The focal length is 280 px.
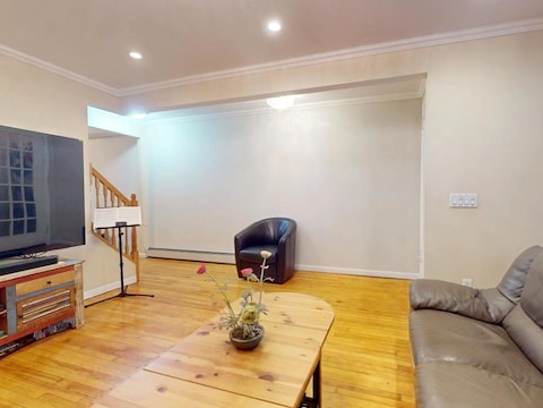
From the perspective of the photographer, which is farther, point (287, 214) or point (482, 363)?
point (287, 214)

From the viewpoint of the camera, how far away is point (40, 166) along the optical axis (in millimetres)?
2833

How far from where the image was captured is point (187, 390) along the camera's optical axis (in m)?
1.14

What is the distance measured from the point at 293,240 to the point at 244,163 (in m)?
1.63

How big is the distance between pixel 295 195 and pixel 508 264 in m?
2.94

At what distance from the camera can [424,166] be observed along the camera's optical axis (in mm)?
2483

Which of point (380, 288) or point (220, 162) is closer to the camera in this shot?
point (380, 288)

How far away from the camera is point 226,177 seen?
5.11 meters

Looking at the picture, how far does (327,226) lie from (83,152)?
319 centimetres

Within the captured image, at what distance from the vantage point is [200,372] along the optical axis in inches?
49.4

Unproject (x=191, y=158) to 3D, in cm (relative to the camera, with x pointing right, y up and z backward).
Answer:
(-141, 84, -540)

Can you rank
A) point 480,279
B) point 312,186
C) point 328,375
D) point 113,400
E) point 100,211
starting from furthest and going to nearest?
point 312,186, point 100,211, point 480,279, point 328,375, point 113,400

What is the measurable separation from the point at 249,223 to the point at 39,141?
2.86m

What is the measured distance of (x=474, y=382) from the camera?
1.09 meters

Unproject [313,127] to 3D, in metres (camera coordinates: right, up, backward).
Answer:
(0.69, 1.19, -4.37)

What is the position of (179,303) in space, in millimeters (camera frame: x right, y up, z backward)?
(-1019, -1127, -3391)

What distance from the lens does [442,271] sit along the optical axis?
7.87ft

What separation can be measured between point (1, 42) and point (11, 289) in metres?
2.13

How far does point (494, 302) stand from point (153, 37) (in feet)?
11.2

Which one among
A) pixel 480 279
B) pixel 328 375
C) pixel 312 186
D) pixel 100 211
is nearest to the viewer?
pixel 328 375

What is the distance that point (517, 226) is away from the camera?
2.15 meters

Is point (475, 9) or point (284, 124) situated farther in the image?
point (284, 124)

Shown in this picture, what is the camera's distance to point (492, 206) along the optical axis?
7.27 feet
